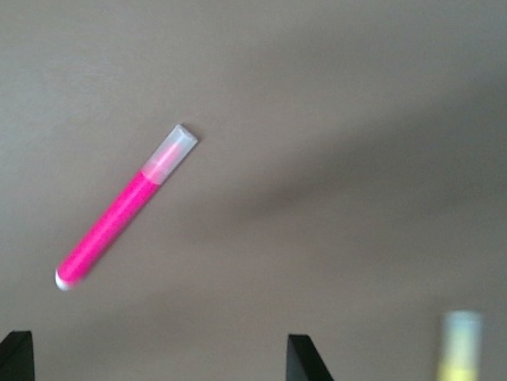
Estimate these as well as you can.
**What move in the plane perpendicular to the gripper's axis makes the tool tip face the magenta pen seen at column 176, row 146 head-on?**
0.2 centimeters right and 7.1 centimeters up

